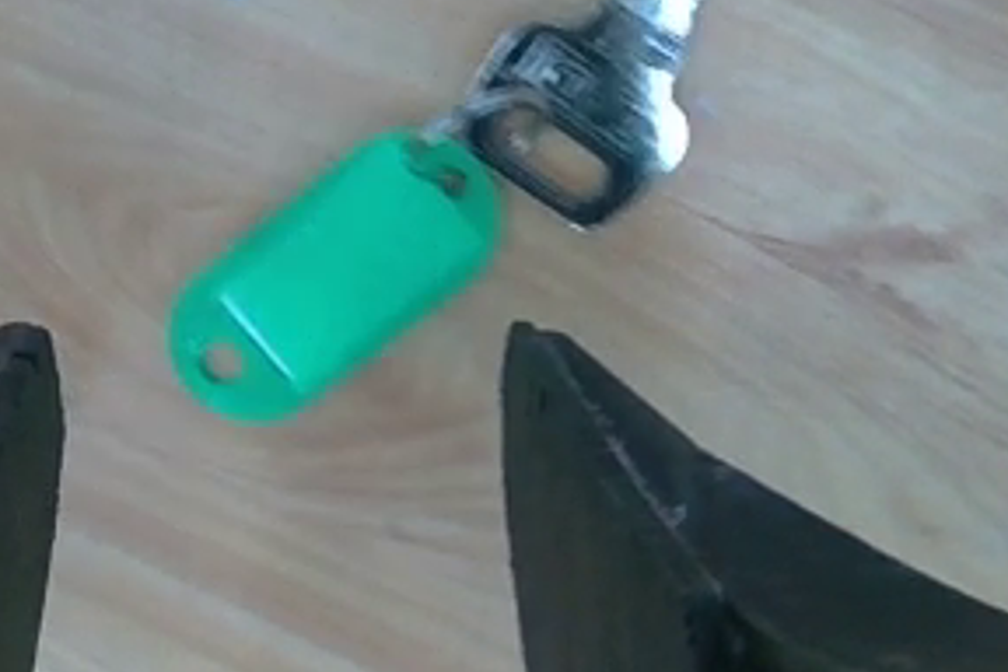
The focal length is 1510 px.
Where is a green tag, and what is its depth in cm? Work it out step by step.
Position in the image: (386, 232)
Edges: (192, 391), (476, 164)
Apparent size = sqrt((476 - 192)**2 + (391 - 164)**2) = 364 px
Physical size ~ 4.8 cm
Distance = focal length * physical size / apparent size = 1510 * 4.8 / 364 = 19.9 cm
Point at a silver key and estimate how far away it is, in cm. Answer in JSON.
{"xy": [572, 85], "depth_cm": 18.1}
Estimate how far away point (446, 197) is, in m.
0.18
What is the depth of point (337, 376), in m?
0.19
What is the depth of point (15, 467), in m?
0.13
